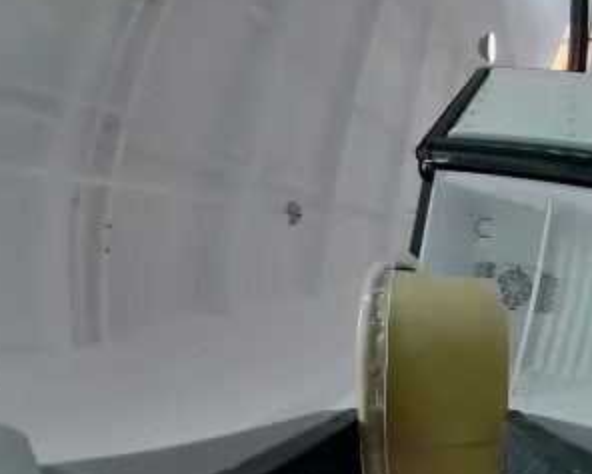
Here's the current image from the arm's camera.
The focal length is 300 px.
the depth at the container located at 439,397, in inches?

About 3.3 in

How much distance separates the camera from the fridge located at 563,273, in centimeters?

About 42.6 cm

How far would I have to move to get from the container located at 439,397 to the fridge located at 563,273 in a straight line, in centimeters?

About 57.7 cm

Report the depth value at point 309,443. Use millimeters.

About 81 mm

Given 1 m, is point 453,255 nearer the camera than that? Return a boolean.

True

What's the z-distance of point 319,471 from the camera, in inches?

About 3.1 in

